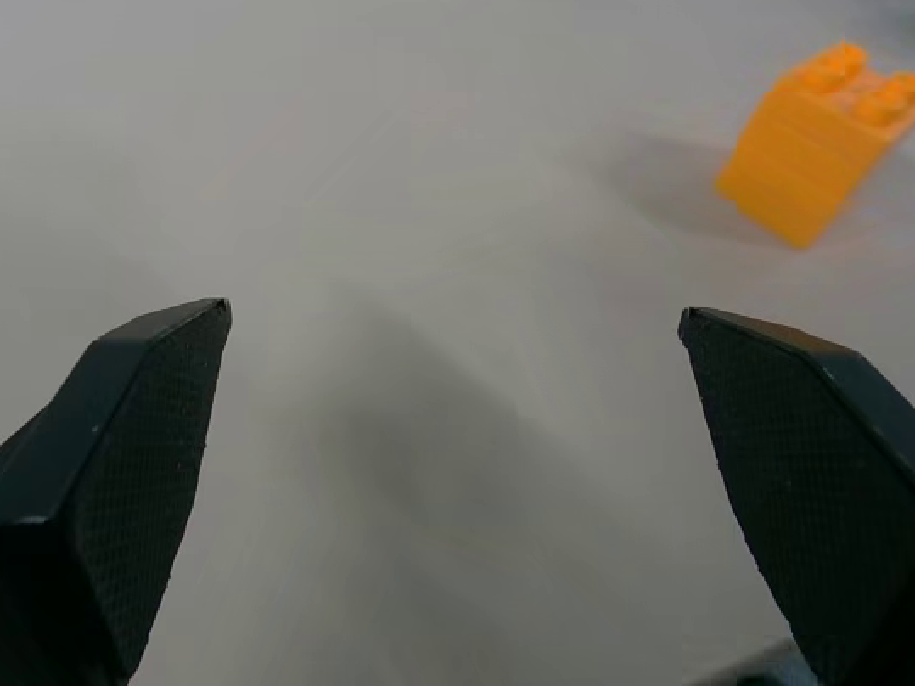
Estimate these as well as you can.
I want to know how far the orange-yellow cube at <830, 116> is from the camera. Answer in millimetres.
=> 170 millimetres.
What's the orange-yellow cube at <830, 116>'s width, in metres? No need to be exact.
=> 0.03 metres.
